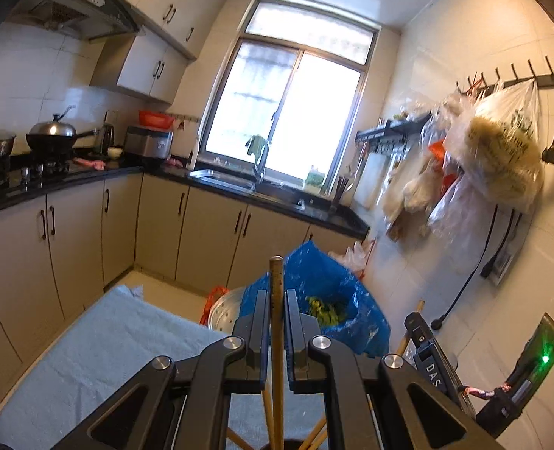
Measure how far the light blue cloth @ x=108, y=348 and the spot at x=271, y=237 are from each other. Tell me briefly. About 1.099 meters, straight-line.
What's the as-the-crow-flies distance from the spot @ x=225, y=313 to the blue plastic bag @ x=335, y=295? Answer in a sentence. My estimate is 0.369 meters.
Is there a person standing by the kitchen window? No, nobody is there.
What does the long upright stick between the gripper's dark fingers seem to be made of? It seems to be made of wood.
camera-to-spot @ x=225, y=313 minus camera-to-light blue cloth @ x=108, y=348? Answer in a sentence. The spot @ x=225, y=313 sits 0.471 meters further back.
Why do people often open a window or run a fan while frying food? It helps clear smoke, steam and cooking smells from the room.
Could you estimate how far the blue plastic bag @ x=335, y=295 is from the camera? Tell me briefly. Around 0.698 meters.
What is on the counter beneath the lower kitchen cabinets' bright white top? The countertop is black, not white.
